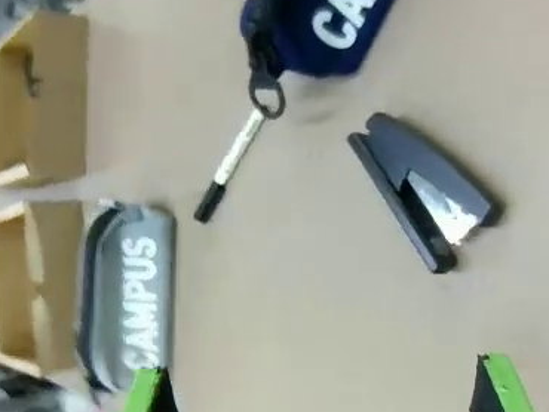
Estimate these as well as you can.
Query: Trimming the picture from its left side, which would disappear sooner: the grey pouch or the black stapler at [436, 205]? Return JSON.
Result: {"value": "the grey pouch"}
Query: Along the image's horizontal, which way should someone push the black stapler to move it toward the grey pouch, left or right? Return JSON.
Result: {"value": "left"}
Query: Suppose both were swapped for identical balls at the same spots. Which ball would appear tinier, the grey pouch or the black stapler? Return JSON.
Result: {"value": "the grey pouch"}
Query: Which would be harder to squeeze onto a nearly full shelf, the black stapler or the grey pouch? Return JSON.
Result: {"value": "the grey pouch"}
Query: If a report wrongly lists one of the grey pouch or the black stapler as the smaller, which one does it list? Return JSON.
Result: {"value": "the grey pouch"}
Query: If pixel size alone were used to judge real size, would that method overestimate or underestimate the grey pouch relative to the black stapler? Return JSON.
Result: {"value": "underestimate"}
